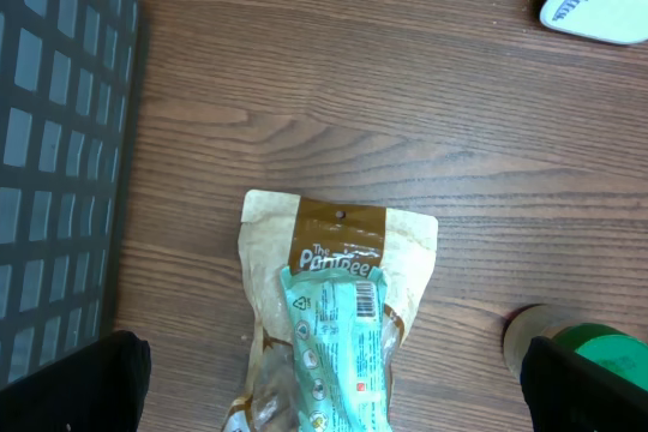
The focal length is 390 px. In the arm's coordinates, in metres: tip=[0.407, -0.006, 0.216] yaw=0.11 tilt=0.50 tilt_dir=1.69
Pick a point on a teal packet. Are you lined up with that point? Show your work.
Teal packet: pixel (334, 298)
Where the gripper would land: (331, 275)
Offset right in the picture: about 0.002 m
Offset up in the picture: about -0.014 m
Picture right, in the arm's axes = (cos(yaw), sin(yaw)) = (cos(0.11), sin(0.11)) = (0.994, 0.110)
Picture up, in the arm's axes = (-sin(yaw), cos(yaw)) = (-0.110, 0.994)
Move = offset right * picture right + offset up * picture up = 0.002 * (0.994, 0.110) + (-0.014) * (-0.110, 0.994) = (0.004, -0.014) m
New position = tip + move = (0.407, -0.006) + (0.004, -0.014) = (0.411, -0.020) m
Distance to move = sqrt(0.004^2 + (-0.014)^2) = 0.015 m
Lined up (within 0.02 m)? 0.015 < 0.02, so yes
